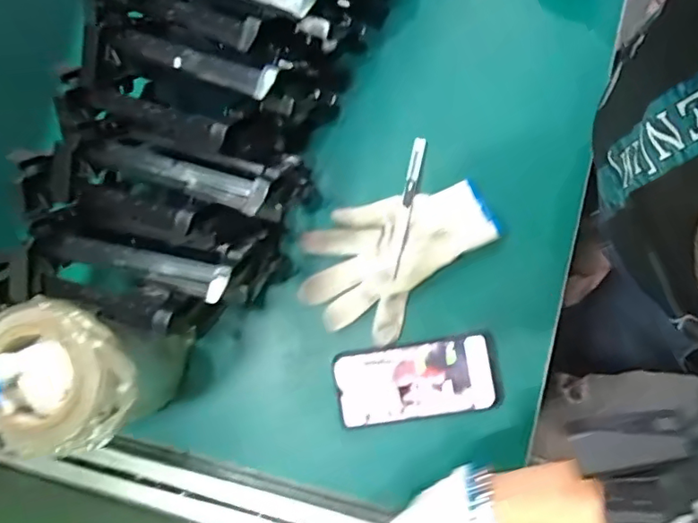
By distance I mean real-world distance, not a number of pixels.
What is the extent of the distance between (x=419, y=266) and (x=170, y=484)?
0.33 meters

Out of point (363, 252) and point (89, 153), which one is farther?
point (363, 252)

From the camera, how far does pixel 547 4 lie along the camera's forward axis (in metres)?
0.62

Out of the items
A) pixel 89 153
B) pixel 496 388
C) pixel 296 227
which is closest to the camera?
pixel 89 153

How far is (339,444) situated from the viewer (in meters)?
0.58

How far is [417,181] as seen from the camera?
1.908ft

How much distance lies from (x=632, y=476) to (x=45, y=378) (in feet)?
1.45

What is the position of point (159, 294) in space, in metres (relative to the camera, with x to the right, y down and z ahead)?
(-0.162, 0.028, 0.482)

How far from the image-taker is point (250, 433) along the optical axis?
23.81 inches

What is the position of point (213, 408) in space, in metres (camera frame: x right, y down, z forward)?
(-0.146, 0.160, 0.604)

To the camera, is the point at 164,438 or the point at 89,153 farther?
the point at 164,438

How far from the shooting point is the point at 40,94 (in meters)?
1.10

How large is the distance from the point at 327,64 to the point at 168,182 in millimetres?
229

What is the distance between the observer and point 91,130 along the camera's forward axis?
1.507ft

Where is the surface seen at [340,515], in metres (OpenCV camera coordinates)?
(-0.007, 0.245, 0.530)

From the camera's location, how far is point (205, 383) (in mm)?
604

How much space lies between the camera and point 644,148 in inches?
12.75

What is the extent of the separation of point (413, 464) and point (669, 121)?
1.313ft

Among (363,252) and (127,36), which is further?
(363,252)

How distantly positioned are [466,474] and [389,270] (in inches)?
9.21

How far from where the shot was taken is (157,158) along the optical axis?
0.47 m

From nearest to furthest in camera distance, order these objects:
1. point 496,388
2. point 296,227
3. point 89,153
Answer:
point 89,153, point 496,388, point 296,227

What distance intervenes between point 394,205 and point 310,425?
25.2cm
